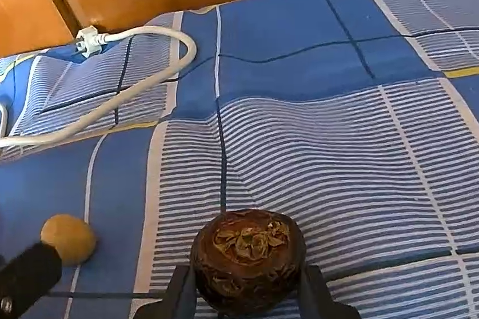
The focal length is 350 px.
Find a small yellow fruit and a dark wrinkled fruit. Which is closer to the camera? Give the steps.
Small yellow fruit: pixel (74, 240), depth ≈ 15.3 cm
Dark wrinkled fruit: pixel (246, 255), depth ≈ 11.7 cm
Depths: 11.7 < 15.3
Closer to the camera: dark wrinkled fruit
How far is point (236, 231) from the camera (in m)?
0.124
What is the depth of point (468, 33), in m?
0.199
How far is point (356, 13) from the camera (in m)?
0.236
